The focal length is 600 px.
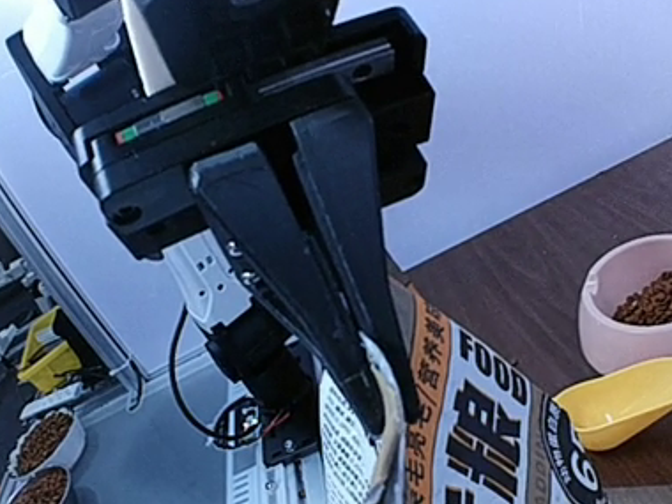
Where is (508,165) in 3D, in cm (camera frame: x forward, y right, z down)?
(80.5, 23.7, -12.2)

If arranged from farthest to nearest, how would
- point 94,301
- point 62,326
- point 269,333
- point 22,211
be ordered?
point 62,326 > point 94,301 > point 22,211 > point 269,333

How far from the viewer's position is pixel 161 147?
0.15 metres

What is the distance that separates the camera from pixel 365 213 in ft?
0.48

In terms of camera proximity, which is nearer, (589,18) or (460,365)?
(460,365)

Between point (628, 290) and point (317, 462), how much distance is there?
34.5 cm

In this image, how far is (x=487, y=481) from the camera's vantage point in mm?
192

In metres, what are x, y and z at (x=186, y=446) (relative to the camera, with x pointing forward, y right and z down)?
(0.679, -0.181, 0.230)

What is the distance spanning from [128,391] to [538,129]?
2.325 feet

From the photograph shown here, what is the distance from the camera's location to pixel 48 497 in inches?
25.49

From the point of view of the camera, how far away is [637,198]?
678mm

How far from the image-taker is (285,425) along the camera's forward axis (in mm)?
619

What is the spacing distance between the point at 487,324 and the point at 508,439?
41.4 cm

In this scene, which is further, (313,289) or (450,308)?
(450,308)

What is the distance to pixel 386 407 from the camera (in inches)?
5.29

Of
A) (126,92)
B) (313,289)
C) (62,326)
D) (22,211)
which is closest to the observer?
(313,289)

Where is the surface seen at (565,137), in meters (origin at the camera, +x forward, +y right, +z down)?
(0.802, 0.322, -0.168)

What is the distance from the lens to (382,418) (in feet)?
0.44

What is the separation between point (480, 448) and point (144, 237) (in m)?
0.14

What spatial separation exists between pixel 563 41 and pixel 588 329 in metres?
0.45

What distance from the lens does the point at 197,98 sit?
0.510 ft

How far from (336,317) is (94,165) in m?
0.08

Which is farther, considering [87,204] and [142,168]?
[87,204]
